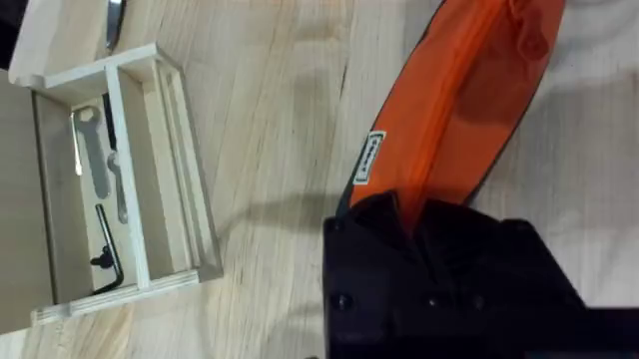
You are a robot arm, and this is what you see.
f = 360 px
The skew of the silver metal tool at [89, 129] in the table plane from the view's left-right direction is 72 deg.
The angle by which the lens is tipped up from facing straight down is 12 deg.
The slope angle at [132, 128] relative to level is 88 deg.
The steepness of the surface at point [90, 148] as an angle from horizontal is 3 deg.
